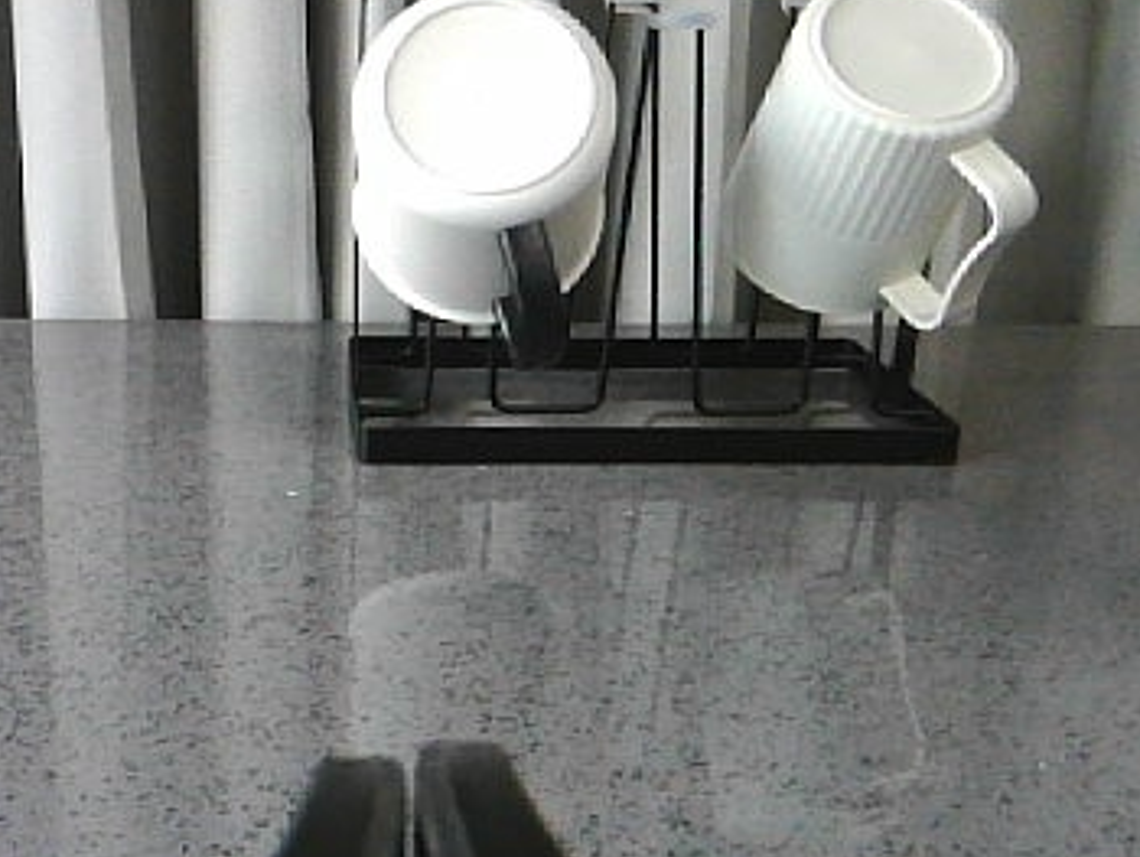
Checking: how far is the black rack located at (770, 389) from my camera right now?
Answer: approximately 66.8 cm
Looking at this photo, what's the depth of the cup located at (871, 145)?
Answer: approximately 52.7 cm
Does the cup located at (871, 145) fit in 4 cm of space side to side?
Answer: no
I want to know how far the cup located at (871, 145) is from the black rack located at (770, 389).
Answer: approximately 16.0 cm
